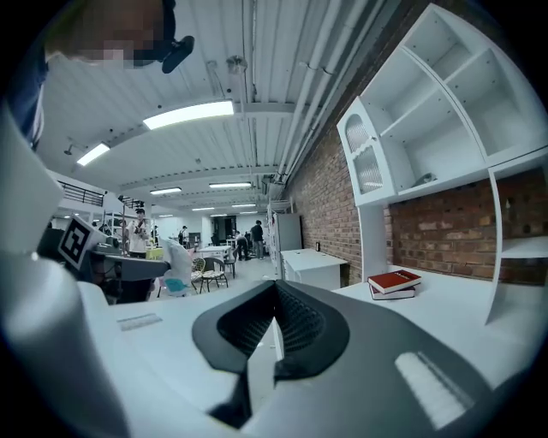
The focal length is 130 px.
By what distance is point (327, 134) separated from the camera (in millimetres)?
1449

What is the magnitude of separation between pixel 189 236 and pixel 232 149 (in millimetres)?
3302

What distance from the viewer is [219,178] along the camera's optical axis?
352.7 cm

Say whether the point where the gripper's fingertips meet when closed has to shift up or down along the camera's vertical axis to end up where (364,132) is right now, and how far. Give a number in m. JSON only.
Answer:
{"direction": "up", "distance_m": 0.536}

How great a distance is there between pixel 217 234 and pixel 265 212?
5.822 feet

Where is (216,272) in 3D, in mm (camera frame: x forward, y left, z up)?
(2131, 1100, -1011)

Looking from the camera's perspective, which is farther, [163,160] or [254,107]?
[163,160]

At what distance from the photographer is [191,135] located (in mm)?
1799

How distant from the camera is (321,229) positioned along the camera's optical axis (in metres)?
1.903

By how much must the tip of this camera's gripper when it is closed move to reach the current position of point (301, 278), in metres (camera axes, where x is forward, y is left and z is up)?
(1.095, -0.259, -0.557)

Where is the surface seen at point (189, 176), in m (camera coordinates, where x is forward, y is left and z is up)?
(3.048, 2.360, 1.107)

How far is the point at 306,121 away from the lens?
1.415 metres

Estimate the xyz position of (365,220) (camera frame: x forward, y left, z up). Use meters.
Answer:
(0.727, -0.563, -0.019)

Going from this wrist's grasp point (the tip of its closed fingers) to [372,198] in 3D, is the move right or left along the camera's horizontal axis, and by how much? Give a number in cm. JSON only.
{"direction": "right", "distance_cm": 52.4}

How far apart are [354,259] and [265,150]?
8.526 ft

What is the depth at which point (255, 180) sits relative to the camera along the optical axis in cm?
400.8

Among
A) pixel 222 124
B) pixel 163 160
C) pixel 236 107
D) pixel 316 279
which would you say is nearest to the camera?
pixel 316 279

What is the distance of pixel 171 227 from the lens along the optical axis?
3912mm

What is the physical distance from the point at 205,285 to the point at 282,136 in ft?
10.981

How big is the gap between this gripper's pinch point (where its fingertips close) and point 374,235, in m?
0.897

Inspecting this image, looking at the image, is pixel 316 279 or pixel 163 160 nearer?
pixel 316 279

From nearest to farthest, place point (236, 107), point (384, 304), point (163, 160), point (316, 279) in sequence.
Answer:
point (384, 304) < point (316, 279) < point (236, 107) < point (163, 160)

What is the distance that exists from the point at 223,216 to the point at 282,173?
249.1 cm

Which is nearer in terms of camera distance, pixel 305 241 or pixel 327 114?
pixel 327 114

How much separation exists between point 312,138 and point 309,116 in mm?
587

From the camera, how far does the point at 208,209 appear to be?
4.079m

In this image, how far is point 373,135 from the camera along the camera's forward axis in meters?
0.506
